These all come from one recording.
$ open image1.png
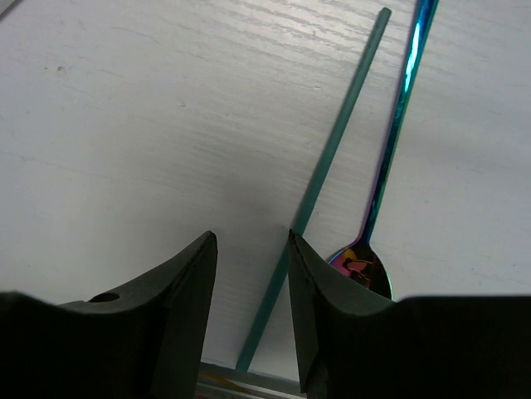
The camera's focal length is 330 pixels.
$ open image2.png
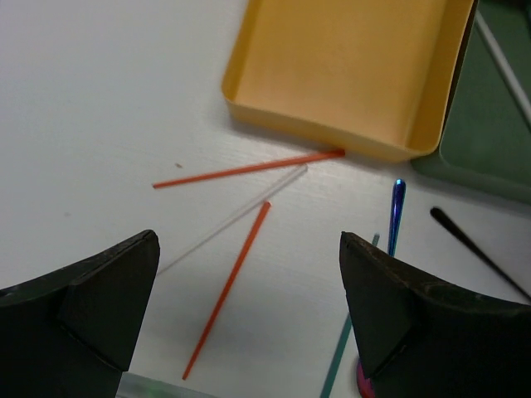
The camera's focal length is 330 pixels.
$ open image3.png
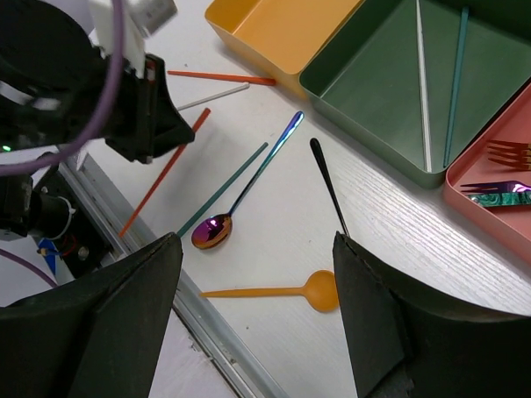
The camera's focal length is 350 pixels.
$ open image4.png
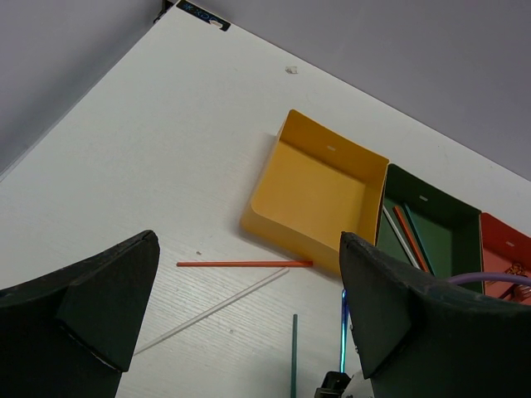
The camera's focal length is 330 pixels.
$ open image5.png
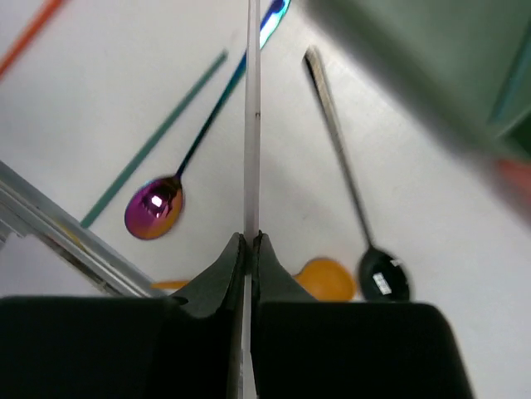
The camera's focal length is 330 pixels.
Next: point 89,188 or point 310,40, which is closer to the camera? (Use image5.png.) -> In the comparison between point 89,188 and point 310,40, the closer to the camera is point 310,40.
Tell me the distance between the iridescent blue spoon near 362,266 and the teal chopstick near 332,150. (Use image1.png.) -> The 3D distance between the iridescent blue spoon near 362,266 and the teal chopstick near 332,150 comes to 57 mm.
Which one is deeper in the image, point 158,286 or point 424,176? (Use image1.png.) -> Checking point 424,176 against point 158,286, the farther from the camera turns out to be point 424,176.
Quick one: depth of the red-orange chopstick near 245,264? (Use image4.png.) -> The camera is separated from the red-orange chopstick near 245,264 by 434 mm.
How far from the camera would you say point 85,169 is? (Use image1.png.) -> The image puts point 85,169 at a depth of 153 mm.
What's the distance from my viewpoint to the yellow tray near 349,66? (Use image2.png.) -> The distance from the camera to the yellow tray near 349,66 is 319 mm.
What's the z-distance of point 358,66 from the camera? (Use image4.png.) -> The camera's distance to point 358,66 comes out to 671 mm.
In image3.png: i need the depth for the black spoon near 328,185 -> The depth of the black spoon near 328,185 is 389 mm.
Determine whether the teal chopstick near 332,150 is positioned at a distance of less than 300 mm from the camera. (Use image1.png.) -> Yes
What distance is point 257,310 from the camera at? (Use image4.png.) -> The image puts point 257,310 at a depth of 412 mm.
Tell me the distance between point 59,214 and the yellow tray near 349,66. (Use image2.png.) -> Point 59,214 and the yellow tray near 349,66 sit about 321 mm from each other.
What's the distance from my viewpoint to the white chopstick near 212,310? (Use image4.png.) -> Seen from the camera, the white chopstick near 212,310 lies at a depth of 395 mm.
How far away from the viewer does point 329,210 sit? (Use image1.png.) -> The camera's distance to point 329,210 comes out to 154 mm.
